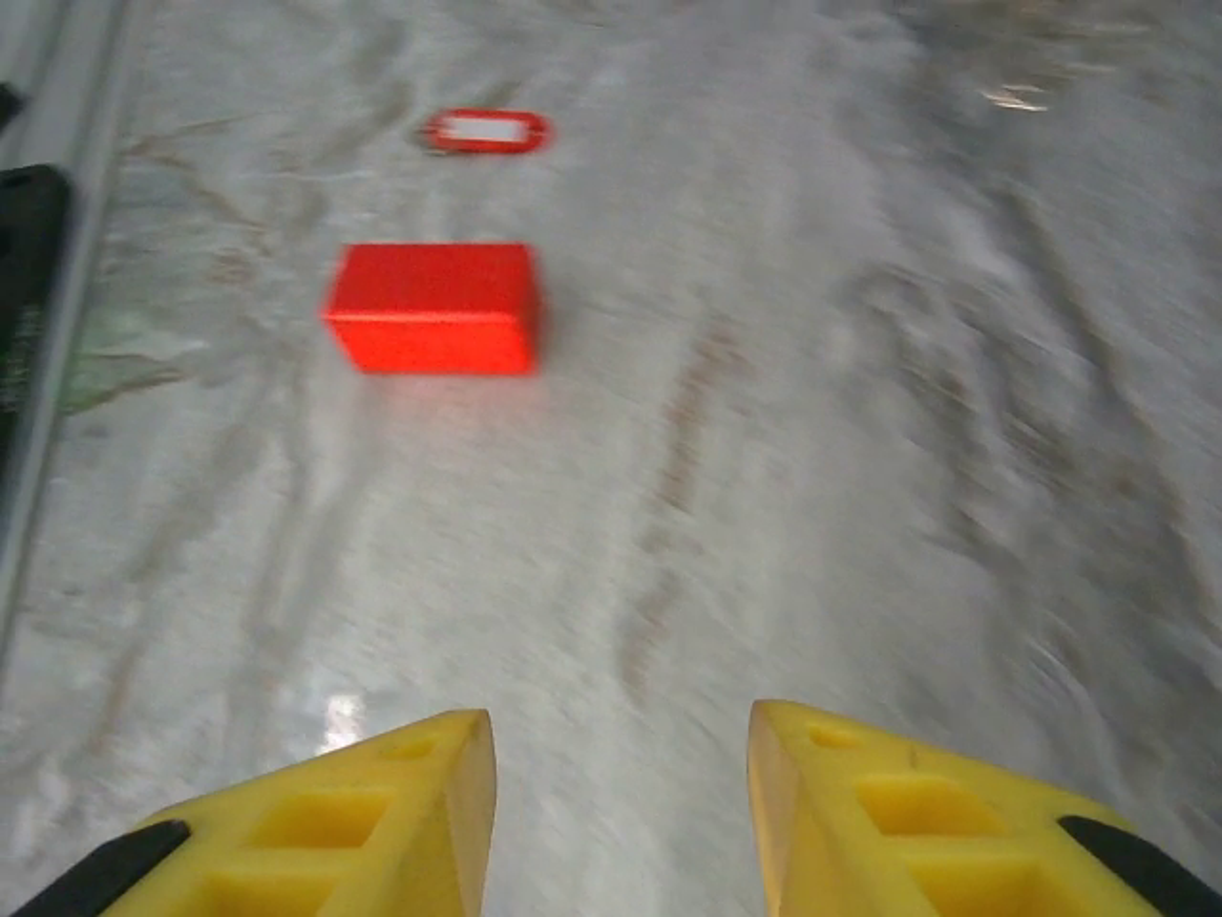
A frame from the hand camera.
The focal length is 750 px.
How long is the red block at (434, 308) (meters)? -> approx. 0.063 meters
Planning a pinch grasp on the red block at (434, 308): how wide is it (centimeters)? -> approx. 3.9 centimeters
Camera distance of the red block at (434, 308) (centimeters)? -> approx. 21.6 centimeters
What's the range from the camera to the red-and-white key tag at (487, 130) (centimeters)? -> approx. 29.4 centimeters
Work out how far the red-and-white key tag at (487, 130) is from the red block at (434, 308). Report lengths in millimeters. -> approx. 117 millimeters
